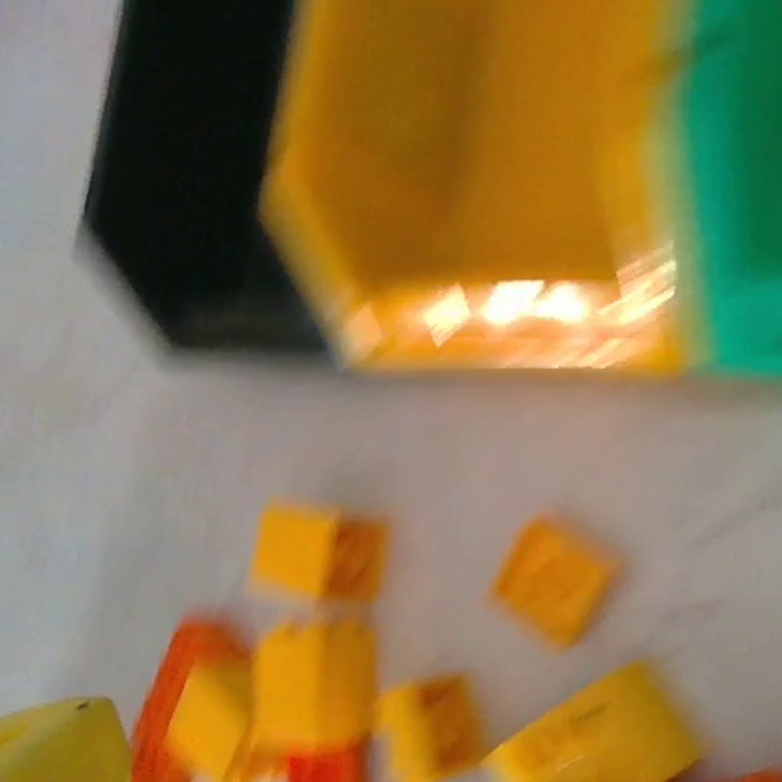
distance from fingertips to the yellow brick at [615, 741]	128 millimeters
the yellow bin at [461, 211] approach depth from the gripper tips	221 millimeters
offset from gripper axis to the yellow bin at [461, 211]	5 millimeters to the left, then 32 millimeters up
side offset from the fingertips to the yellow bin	5 millimeters to the left
